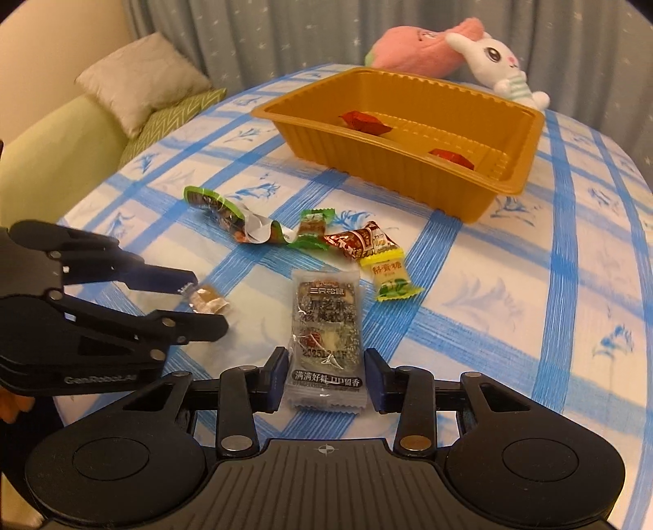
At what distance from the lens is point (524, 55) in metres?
0.428

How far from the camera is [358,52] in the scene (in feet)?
2.141

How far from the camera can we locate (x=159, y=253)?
244 mm

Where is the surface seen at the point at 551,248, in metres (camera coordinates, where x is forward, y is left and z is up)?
(0.213, -0.198, 0.030)

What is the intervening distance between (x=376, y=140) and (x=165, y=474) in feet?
0.762

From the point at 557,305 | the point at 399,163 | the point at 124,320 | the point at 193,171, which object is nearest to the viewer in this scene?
the point at 124,320

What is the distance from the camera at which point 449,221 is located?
0.239 m

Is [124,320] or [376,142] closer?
[124,320]

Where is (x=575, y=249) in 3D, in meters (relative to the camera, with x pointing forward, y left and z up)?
(0.208, -0.228, 0.030)

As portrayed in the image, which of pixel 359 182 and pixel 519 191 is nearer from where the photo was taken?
pixel 519 191

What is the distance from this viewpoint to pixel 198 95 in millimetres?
880

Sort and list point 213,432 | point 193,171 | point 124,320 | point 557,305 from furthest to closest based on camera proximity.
1. point 193,171
2. point 557,305
3. point 213,432
4. point 124,320

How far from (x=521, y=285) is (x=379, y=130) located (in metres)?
0.234

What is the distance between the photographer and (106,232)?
0.278m

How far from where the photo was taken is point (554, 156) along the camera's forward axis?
312 mm

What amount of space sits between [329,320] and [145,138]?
1.008 meters

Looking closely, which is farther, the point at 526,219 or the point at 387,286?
the point at 526,219

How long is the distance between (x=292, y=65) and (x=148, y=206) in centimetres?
79.6

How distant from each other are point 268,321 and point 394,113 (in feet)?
1.113

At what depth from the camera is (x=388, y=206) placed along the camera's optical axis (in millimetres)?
256

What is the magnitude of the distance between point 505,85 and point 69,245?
553mm

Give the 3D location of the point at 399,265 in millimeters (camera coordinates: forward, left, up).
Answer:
(199, -49, 11)

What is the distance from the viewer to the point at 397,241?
229 mm
